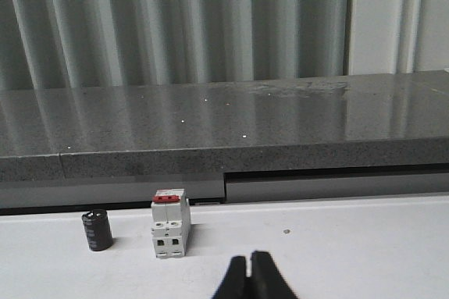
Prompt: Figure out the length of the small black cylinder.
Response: 5.2 cm end to end.

